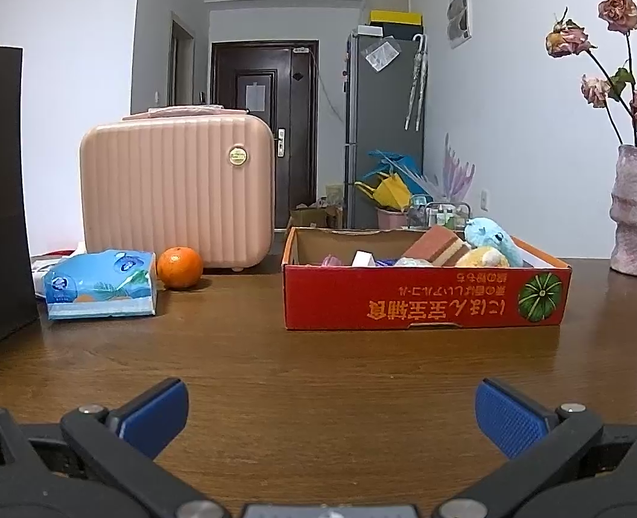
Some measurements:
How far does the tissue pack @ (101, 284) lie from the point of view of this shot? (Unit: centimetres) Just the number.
47.0
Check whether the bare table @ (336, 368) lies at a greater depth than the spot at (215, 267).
Nope
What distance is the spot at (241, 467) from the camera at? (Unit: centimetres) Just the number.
25.7
